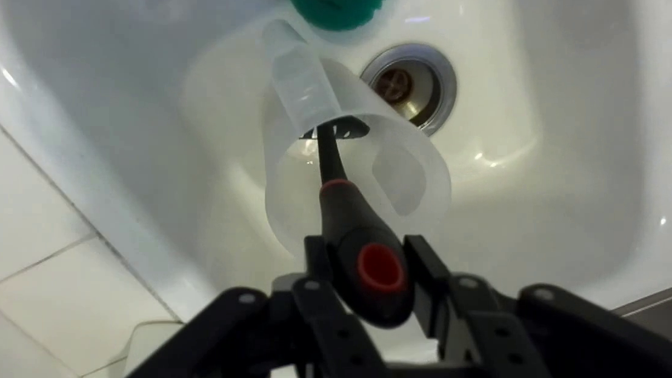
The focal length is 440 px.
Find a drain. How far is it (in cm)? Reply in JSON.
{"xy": [409, 74], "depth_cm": 46.6}
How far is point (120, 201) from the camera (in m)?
0.304
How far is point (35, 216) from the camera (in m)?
0.303
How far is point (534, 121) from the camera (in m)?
0.472
